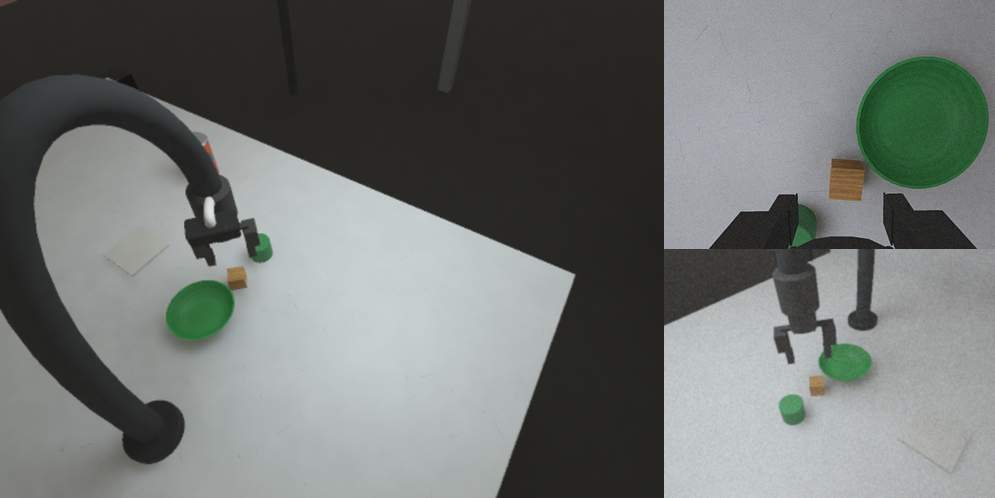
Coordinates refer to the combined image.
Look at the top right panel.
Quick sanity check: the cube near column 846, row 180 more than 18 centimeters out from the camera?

Yes

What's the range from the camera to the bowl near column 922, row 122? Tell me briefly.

Maybe 24.7 centimeters.

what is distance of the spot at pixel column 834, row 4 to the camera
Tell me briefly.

It's 23.6 centimeters away.

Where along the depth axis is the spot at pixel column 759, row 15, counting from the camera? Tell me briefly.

23.7 centimeters.

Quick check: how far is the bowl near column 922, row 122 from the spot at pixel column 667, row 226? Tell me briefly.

~30.8 centimeters

